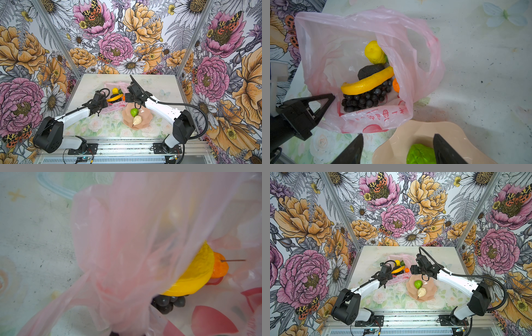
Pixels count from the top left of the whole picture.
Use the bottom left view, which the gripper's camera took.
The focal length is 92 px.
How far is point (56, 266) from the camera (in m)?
0.151
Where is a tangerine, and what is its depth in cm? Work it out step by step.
Location: (219, 268)
Endpoints: (219, 277), (221, 254)
Apparent span = √((221 − 219)² + (277 − 254)²) = 23 px
Physical span ≈ 4.2 cm
Depth = focal length × physical span ÷ apparent span = 92 × 4.2 ÷ 23 = 16.8 cm
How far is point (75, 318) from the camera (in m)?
0.142
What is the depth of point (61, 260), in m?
0.154
